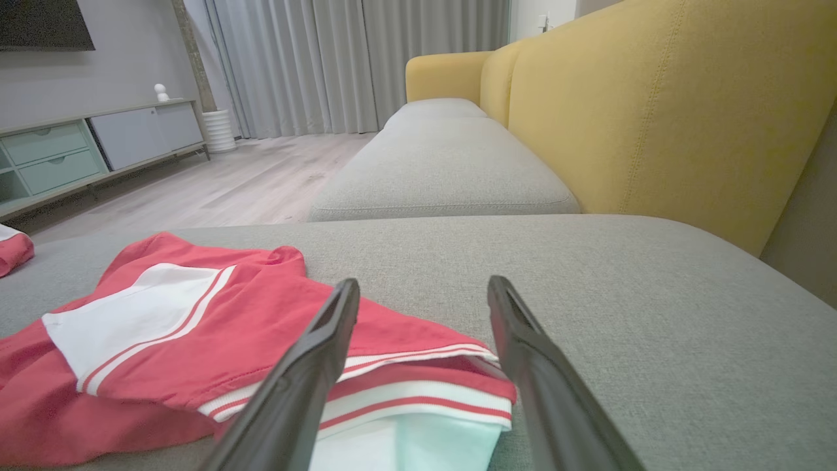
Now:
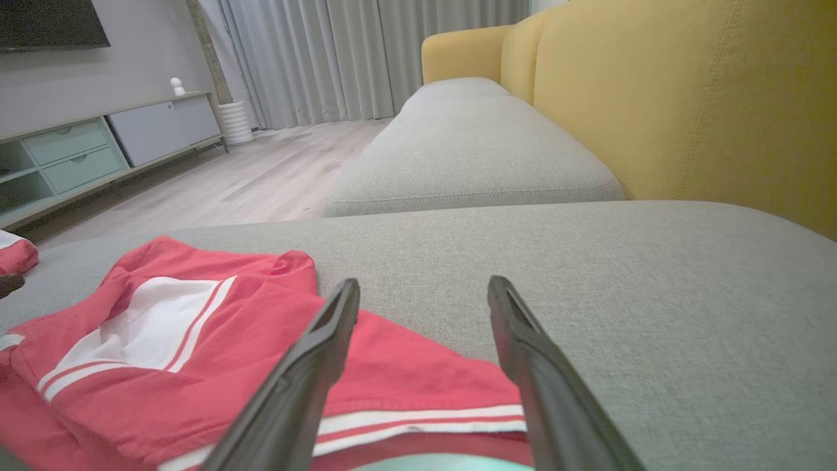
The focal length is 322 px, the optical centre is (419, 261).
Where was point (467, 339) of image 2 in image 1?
[428, 315]
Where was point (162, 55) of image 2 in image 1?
[147, 61]
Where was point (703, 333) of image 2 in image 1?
[612, 312]
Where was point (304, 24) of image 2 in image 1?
[292, 39]
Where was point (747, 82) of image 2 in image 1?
[677, 116]
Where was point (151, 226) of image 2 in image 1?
[129, 230]
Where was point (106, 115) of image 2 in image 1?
[87, 118]
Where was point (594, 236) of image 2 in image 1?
[541, 240]
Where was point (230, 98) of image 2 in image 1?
[214, 106]
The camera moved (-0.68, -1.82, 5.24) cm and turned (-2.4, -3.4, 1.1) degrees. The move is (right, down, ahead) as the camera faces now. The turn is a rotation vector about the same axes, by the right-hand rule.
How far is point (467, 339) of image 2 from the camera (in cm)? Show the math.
Same point in image 1: (428, 315)
Lens distortion: small
With the camera's turn undone = (428, 315) rotated by (2.4, 3.4, -1.1) degrees = (448, 301)
Disparity in y = 301 − 339 = -38 px
Pixels from centre = 301 − 261 = 40 px
Depth = (focal length × move down − pixels from centre × move ahead) ÷ disparity = (322 × (-1.82) − 40 × 5.24) ÷ (-38) = (-586.04 − 209.6) ÷ (-38) = -795.64 ÷ (-38) = 20.9 cm
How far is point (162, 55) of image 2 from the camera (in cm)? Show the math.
Same point in image 1: (147, 61)
Lens distortion: too large to triangulate
Depth by eye ≈ 246.5 cm
